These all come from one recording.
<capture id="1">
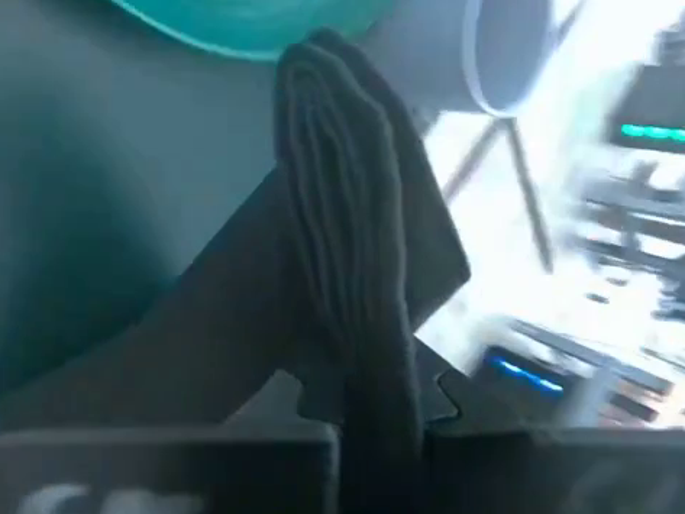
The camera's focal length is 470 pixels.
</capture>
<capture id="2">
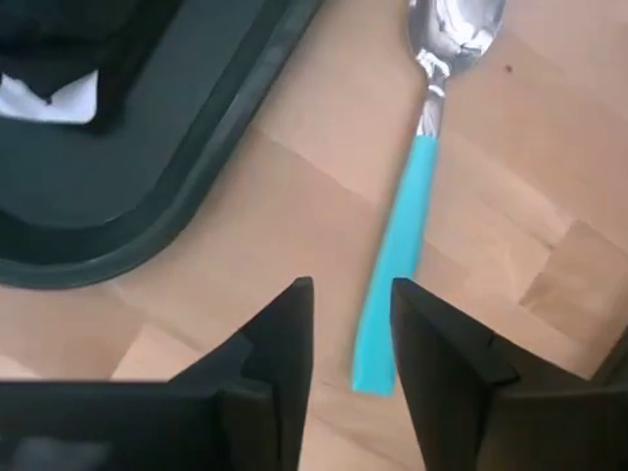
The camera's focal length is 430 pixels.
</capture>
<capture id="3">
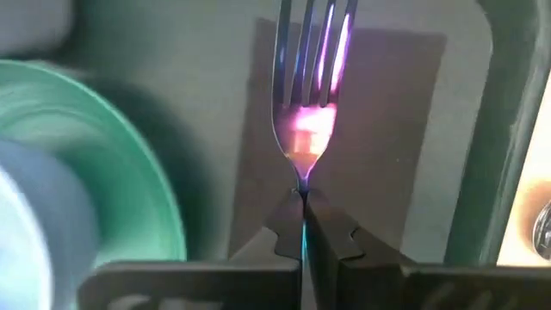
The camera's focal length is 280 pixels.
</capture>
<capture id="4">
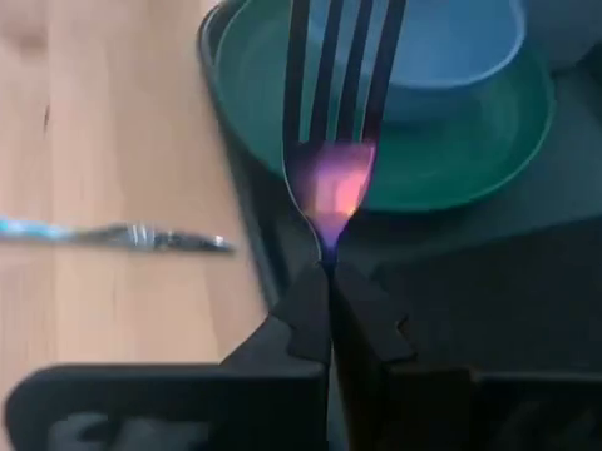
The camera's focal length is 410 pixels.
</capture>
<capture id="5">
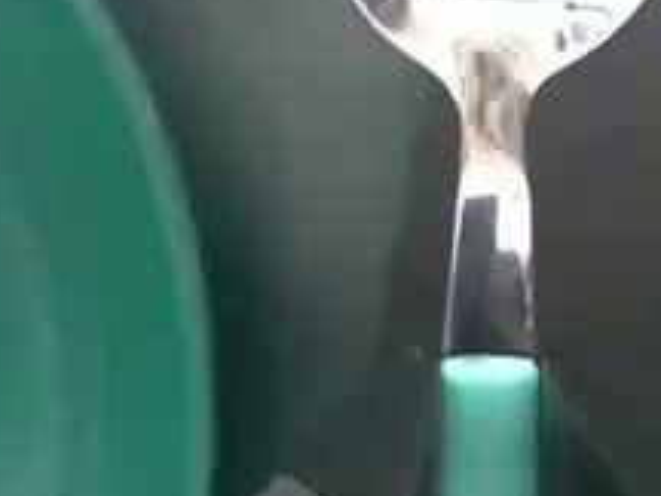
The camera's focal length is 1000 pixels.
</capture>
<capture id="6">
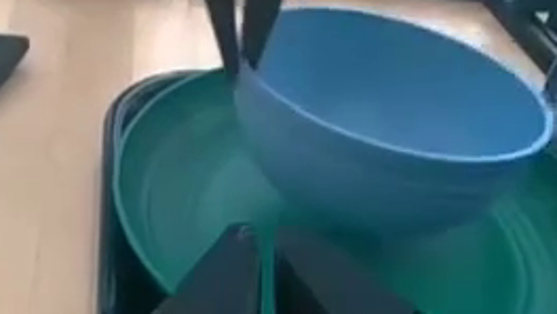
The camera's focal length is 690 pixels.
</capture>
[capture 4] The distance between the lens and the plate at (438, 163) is 0.31 m.
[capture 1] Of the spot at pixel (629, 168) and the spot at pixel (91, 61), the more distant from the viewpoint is the spot at pixel (629, 168).
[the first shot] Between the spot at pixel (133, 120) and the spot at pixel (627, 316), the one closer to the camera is the spot at pixel (133, 120).
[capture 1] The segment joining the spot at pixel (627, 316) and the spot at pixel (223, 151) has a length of 3.69 m.
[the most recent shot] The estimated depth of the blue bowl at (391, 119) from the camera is 0.40 m.
